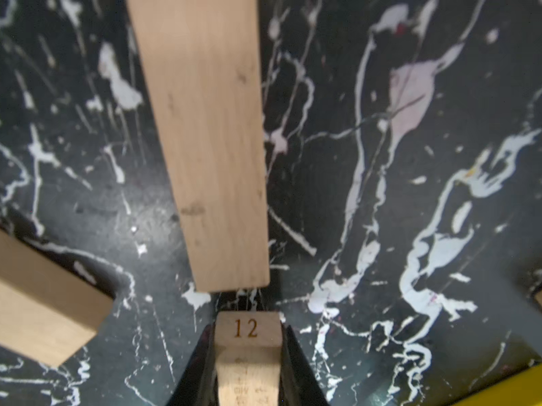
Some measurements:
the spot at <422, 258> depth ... 9.9 centimetres
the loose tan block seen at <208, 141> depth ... 5.3 centimetres
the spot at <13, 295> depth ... 6.5 centimetres
